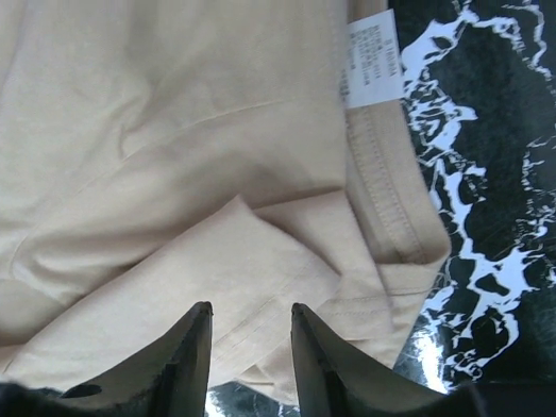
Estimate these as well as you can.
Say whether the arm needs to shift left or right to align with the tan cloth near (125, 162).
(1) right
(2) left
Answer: 2
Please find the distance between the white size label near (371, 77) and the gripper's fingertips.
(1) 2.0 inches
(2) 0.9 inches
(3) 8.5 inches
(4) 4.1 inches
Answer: 4
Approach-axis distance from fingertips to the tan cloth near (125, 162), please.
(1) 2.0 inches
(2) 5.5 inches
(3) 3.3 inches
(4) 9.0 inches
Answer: 3
